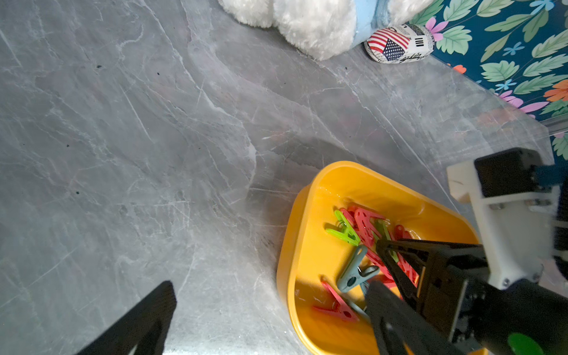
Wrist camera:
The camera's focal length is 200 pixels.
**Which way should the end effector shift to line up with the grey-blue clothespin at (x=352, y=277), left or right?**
right

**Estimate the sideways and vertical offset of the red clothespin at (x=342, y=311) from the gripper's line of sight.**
right: 3.0 in, down: 5.3 in

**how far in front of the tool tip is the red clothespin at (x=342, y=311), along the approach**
roughly 2.9 in

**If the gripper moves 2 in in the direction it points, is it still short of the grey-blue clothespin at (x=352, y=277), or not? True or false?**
true

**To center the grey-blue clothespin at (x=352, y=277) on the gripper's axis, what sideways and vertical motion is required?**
right: 3.6 in, down: 4.6 in

